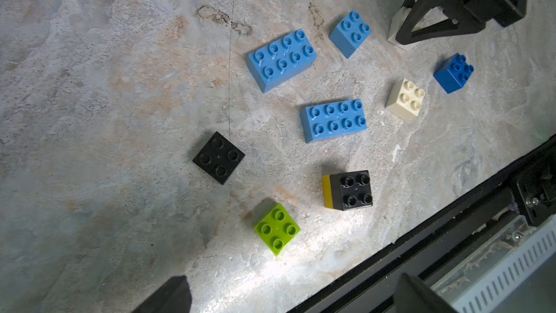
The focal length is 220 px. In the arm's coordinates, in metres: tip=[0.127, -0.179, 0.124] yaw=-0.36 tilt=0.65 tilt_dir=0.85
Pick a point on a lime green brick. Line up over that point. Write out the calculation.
Lime green brick: pixel (277, 229)
Going straight down, the gripper lands at: (262, 239)
Gap right in the picture ≈ 0.012 m
Gap up in the picture ≈ 0.008 m
Picture right, in the arm's axes = (cos(yaw), sin(yaw)) = (cos(-0.36), sin(-0.36)) = (0.936, -0.352)
Picture up, in the arm's axes = (-sin(yaw), cos(yaw)) = (0.352, 0.936)
Move = gap right · picture right + gap up · picture up = 0.012 · (0.936, -0.352) + 0.008 · (0.352, 0.936) = (0.014, 0.003) m
Goal = tip + move = (0.127, -0.179) + (0.014, 0.003) = (0.141, -0.176) m
Length of the move = √(0.014² + 0.003²) = 0.014 m
Already lined up (within 0.02 m)? 0.014 < 0.02, so yes
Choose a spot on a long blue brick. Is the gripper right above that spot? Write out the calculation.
Long blue brick: pixel (281, 60)
Going straight down, the gripper lands at: (262, 239)
Gap right in the picture ≈ 0.014 m
Gap up in the picture ≈ 0.155 m
Picture right, in the arm's axes = (cos(yaw), sin(yaw)) = (cos(-0.36), sin(-0.36)) = (0.936, -0.352)
Picture up, in the arm's axes = (-sin(yaw), cos(yaw)) = (0.352, 0.936)
Move = gap right · picture right + gap up · picture up = 0.014 · (0.936, -0.352) + 0.155 · (0.352, 0.936) = (0.068, 0.140) m
Goal = tip + move = (0.127, -0.179) + (0.068, 0.140) = (0.195, -0.039) m
Length of the move = √(0.068² + 0.140²) = 0.156 m
Lined up (within 0.02 m)? 0.156 ≥ 0.02, so no
